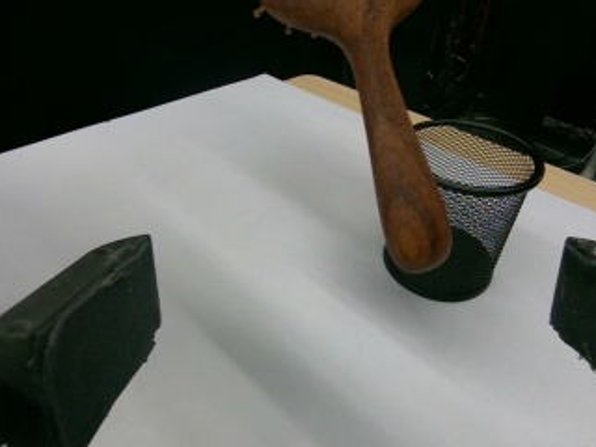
Compare the surface at 446,69 with the surface at 505,267: which one is closer to the camera? Answer: the surface at 505,267
What depth would a depth sensor at the camera report for the handle? Answer: ~17.2 cm
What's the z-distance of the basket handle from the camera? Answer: no basket handle in view
Can you tell how far the surface at 287,114 is from the camera? Answer: ~51.1 cm
